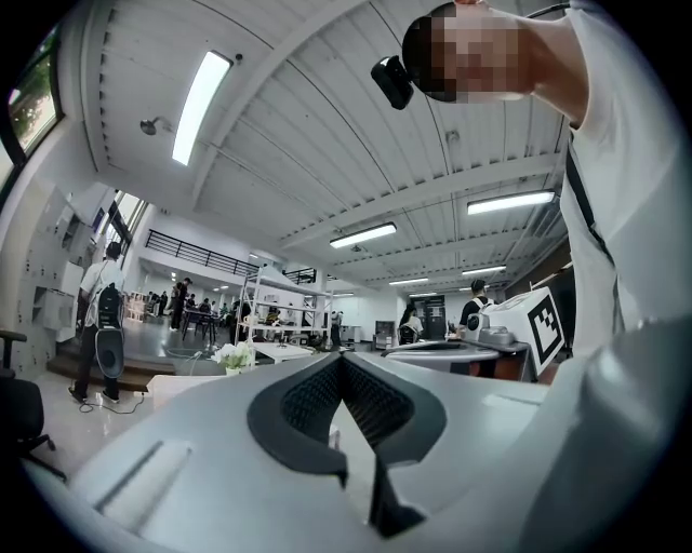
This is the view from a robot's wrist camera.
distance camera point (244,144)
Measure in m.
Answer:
1.35
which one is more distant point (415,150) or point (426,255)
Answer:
point (426,255)
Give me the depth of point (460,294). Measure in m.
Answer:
5.10
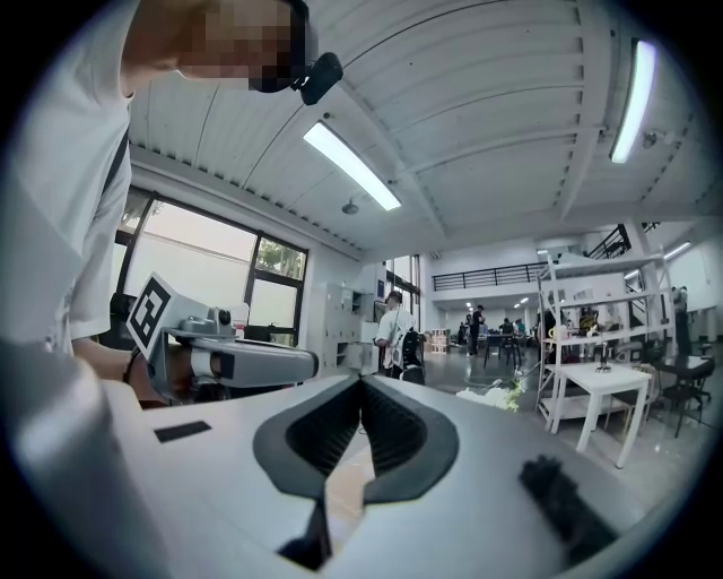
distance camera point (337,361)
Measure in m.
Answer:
2.70
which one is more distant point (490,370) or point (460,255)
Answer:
point (460,255)
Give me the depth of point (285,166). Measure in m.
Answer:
1.63
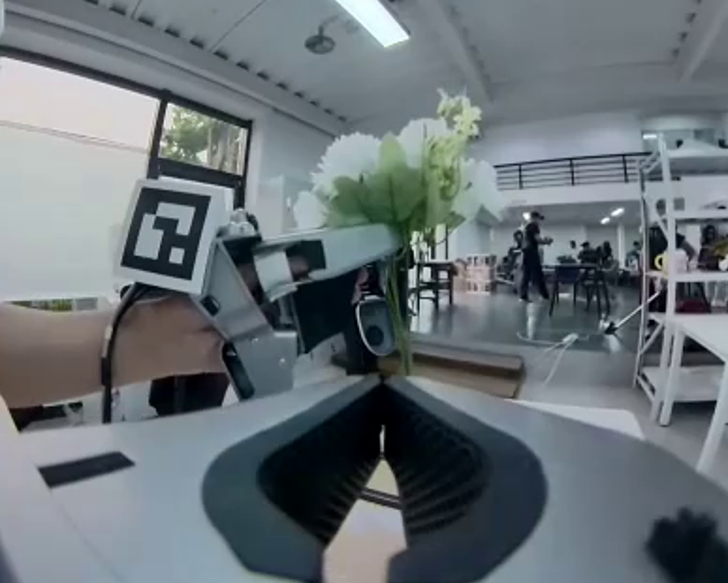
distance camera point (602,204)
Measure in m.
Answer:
3.90
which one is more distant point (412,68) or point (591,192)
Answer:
point (591,192)
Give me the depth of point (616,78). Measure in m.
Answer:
1.53
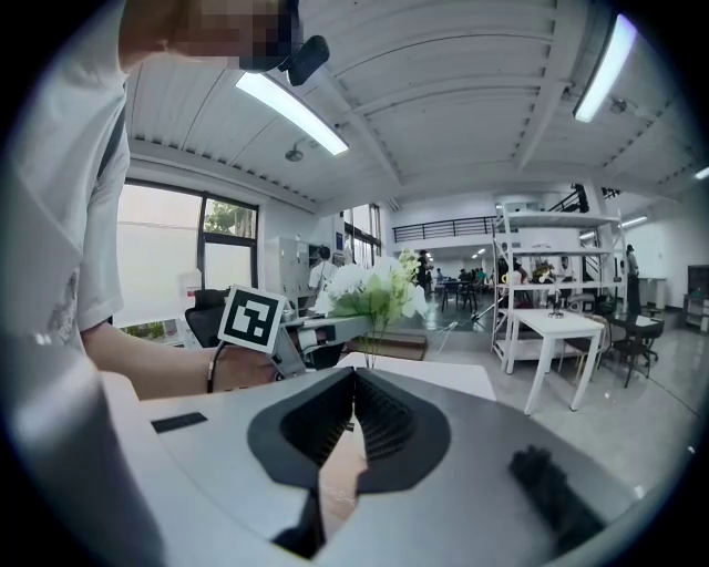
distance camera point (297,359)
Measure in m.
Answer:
0.19
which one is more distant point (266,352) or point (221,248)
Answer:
point (221,248)
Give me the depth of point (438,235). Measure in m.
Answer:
4.50
